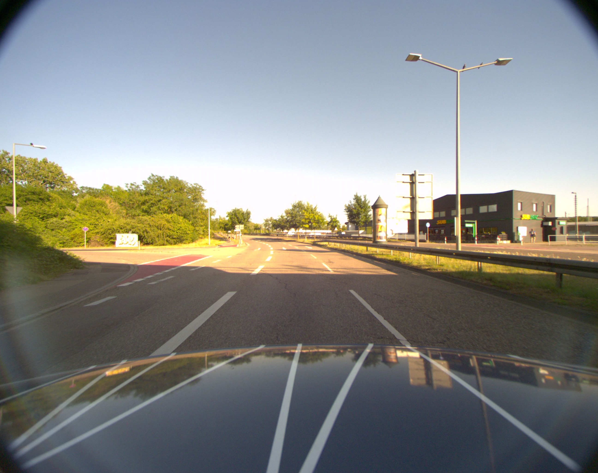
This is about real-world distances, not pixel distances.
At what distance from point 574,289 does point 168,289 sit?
11.3 m

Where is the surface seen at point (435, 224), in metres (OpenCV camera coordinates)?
(25.74, -2.69, 39.90)

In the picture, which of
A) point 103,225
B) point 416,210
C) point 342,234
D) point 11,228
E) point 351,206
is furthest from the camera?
point 342,234

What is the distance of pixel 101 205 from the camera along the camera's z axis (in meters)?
36.9

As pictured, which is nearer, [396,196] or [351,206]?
[396,196]

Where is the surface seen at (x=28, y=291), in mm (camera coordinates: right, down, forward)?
(-8635, 1665, 6665)

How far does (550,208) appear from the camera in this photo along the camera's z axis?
3225cm

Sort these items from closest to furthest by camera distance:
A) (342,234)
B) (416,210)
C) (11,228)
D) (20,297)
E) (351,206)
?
(20,297), (11,228), (416,210), (351,206), (342,234)

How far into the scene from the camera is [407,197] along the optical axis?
45.5 ft

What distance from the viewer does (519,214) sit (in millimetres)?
29664

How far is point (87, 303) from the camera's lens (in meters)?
5.82

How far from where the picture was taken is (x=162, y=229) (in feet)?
116

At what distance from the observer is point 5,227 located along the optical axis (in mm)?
8640

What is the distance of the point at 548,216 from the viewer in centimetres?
3241

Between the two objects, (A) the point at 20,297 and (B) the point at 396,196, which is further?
(B) the point at 396,196

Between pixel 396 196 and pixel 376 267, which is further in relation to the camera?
pixel 396 196

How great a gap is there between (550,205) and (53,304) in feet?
173

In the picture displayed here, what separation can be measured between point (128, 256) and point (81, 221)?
24.6 metres

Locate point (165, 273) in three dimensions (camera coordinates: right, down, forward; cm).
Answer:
(-665, 169, 1033)

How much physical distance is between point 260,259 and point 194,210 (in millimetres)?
34415

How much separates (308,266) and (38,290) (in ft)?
33.0

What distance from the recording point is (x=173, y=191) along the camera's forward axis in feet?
154

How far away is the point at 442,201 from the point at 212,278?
141 ft
